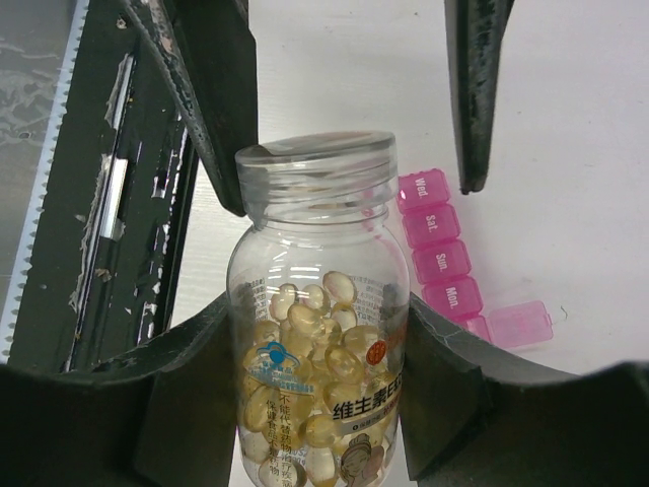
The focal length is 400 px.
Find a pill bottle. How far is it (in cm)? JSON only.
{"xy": [318, 288], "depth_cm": 9.1}
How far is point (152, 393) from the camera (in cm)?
6.1
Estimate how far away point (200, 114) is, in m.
0.091
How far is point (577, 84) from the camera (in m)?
0.333
